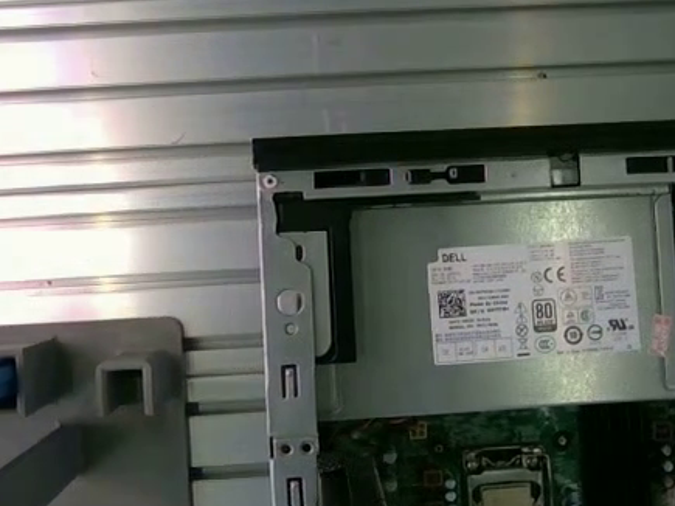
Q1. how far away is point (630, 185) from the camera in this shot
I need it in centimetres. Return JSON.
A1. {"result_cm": 22}

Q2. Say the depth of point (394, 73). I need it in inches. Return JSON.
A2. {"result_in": 15}

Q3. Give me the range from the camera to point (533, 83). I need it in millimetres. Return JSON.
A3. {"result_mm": 394}

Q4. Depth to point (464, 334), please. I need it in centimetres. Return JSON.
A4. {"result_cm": 23}

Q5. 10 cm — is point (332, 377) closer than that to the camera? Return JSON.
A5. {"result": false}

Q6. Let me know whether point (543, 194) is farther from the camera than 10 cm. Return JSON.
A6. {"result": true}

